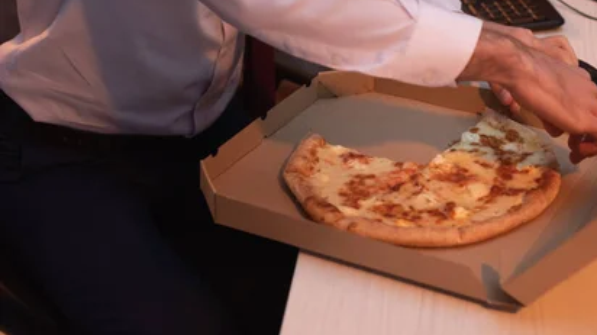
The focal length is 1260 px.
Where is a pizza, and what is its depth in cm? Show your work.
Position in the image: (433, 189)
Edges: (291, 192), (558, 180)
Span in the image = sqrt((558 - 291)**2 + (192 - 180)**2) = 267 px
Physical span ~ 31.2 cm
Depth = focal length * physical span / span in the image = 1260 * 31.2 / 267 = 147.2 cm
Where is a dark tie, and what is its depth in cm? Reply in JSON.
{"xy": [252, 47], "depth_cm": 171.8}
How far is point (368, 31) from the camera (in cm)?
142.5
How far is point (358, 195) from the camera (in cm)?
145.8
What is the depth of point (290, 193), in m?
1.458
